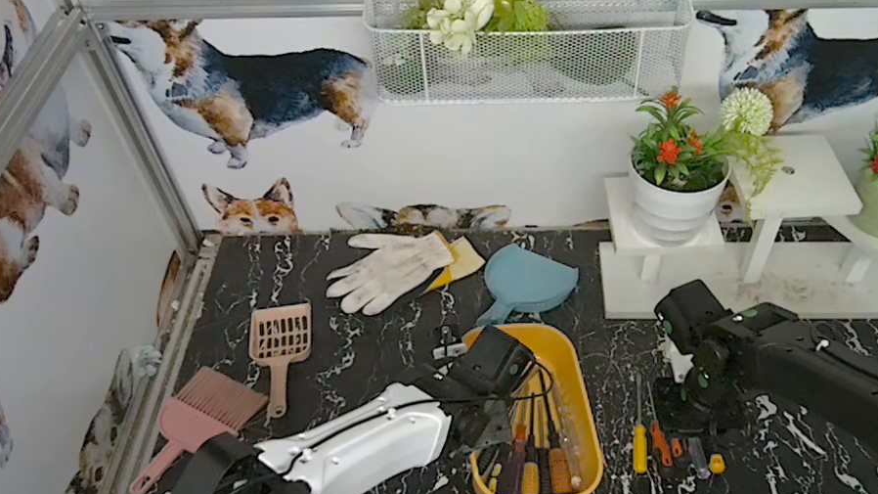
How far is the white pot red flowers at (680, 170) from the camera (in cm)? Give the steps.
Actual size ≈ 19.4 cm
Edges: (680, 96), (680, 245)
Size in pixels = 245 − 96 = 149 px
Focal length ≈ 730 px
Distance from the camera = focal length × actual size ÷ size in pixels = 730 × 19.4 ÷ 149 = 95.0 cm
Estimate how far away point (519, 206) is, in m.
1.256
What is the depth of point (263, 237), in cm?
124.6
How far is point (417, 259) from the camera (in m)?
1.181
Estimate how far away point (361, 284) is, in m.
1.137
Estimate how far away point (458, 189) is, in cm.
121.0
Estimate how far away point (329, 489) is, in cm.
50.9
